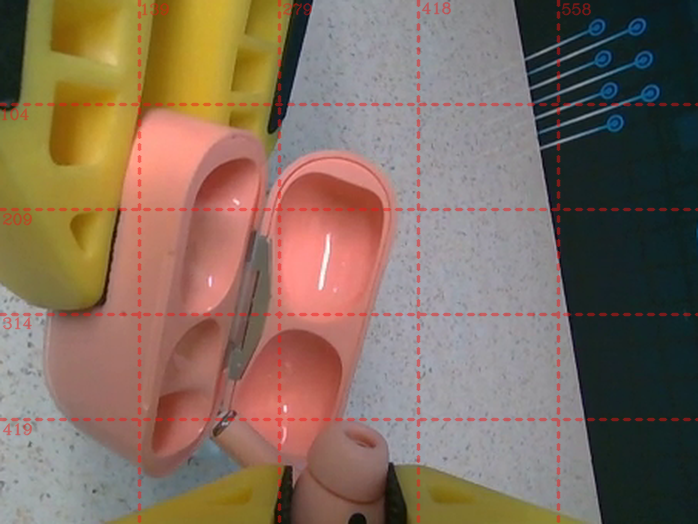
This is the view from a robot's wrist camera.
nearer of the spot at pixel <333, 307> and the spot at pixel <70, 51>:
the spot at pixel <70, 51>
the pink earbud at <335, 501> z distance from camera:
8.3 cm
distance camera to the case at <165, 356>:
9.0 cm
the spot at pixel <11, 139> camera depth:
6.8 cm
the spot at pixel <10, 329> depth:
28.3 cm
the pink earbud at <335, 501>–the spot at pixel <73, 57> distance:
6.7 cm
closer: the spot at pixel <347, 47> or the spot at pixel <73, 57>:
the spot at pixel <73, 57>
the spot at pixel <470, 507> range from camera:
7.3 cm
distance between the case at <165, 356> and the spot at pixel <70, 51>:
4.4 cm
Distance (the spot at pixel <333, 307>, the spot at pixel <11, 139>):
5.5 cm
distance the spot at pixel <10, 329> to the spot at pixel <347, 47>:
34.2 cm
